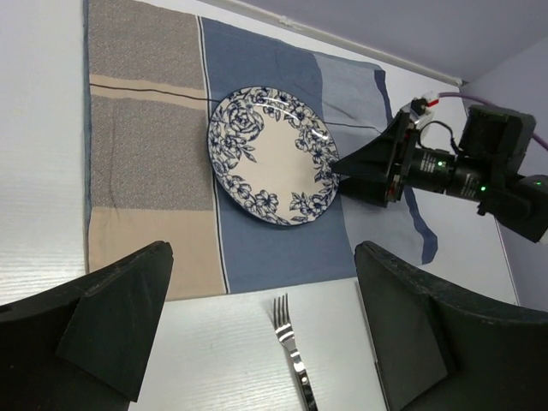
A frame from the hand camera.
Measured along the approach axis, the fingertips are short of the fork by 0.079 meters.
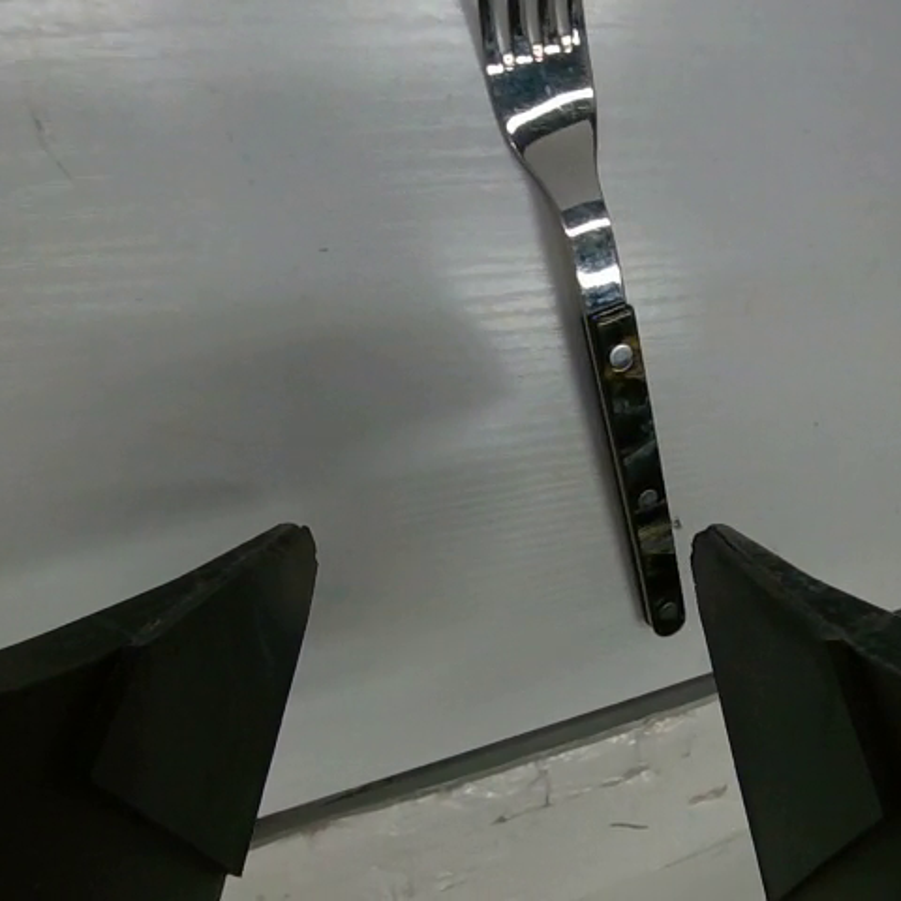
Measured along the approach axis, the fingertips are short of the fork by 0.086 meters.
